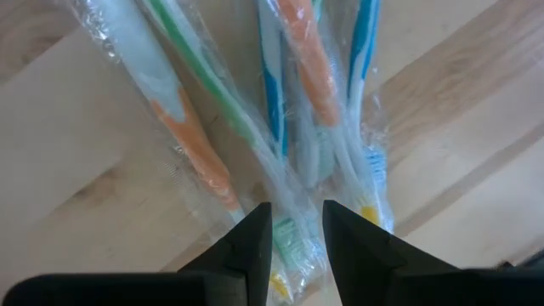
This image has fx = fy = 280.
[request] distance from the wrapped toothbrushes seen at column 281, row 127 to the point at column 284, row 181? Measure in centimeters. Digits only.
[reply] 2.8
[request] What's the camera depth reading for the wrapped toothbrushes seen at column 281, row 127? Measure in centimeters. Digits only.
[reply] 11.2
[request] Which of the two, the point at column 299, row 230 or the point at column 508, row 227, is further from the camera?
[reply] point at column 508, row 227
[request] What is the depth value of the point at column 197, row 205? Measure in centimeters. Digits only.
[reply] 13.1
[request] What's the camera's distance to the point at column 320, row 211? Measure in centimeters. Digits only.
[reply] 14.0
